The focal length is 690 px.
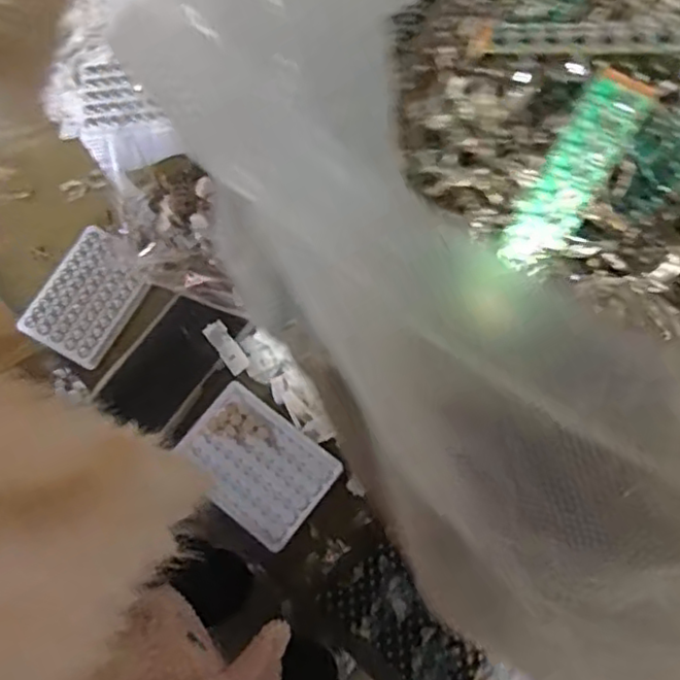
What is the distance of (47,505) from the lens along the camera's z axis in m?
0.241

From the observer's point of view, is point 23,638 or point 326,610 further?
point 326,610

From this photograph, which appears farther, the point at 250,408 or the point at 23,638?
the point at 250,408

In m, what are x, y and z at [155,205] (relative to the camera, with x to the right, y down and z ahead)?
(-0.187, -0.136, 0.697)

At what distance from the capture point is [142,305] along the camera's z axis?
0.685 m

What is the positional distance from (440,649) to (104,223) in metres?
0.529

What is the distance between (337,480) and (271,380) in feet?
0.375

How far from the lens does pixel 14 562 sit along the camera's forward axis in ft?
0.691

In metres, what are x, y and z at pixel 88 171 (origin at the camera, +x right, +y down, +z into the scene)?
(-0.267, -0.178, 0.729)

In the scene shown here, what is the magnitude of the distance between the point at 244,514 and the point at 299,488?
0.052 meters

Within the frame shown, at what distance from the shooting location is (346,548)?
62.0 cm

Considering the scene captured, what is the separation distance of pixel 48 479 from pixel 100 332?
17.62 inches

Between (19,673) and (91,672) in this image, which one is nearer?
(19,673)

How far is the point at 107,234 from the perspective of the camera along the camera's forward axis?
0.702 metres

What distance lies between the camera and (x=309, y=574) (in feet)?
1.993

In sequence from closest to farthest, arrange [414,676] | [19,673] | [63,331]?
1. [19,673]
2. [414,676]
3. [63,331]

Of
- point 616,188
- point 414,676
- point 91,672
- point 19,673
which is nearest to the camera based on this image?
point 19,673

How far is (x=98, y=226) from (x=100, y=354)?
13.9cm

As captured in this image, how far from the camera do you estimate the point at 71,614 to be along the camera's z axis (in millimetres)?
216

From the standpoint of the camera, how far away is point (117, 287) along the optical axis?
69.1 centimetres

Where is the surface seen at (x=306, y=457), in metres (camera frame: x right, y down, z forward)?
(-0.030, 0.105, 0.612)

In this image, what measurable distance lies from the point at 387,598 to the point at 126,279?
1.294ft

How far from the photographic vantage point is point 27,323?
0.675m
